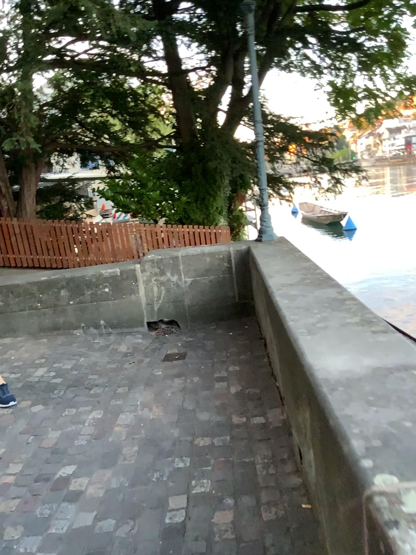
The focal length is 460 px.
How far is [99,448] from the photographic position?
8.65 feet

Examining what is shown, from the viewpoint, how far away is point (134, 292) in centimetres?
496

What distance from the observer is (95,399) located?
332 centimetres

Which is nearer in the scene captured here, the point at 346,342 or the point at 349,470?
the point at 349,470

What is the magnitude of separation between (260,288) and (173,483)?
5.90ft

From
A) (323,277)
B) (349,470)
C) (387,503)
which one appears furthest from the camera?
(323,277)

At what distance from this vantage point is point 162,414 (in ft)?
9.82

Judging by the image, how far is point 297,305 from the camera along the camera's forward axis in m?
2.48

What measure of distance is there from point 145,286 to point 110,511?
3.00 m

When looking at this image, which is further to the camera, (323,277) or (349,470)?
(323,277)

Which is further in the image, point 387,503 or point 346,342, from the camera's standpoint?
point 346,342

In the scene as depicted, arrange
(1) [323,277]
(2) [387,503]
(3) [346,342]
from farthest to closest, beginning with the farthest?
(1) [323,277] → (3) [346,342] → (2) [387,503]

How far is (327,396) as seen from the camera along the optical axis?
1505 mm

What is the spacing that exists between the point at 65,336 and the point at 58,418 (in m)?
1.89

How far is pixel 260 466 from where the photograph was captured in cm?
230

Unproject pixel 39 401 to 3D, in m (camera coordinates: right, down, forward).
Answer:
(-1.22, 0.94, 3.35)

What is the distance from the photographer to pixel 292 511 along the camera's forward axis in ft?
6.43

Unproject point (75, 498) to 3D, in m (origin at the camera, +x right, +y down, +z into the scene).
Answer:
(-0.63, 1.09, 2.21)

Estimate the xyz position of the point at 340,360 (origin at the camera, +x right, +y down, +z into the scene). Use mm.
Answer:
(499, 331, 1728)

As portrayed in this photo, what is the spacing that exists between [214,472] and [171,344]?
2149 millimetres

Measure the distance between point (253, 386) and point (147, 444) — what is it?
0.96 metres

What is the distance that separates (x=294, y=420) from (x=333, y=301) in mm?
654

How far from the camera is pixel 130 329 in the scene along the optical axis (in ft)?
16.3
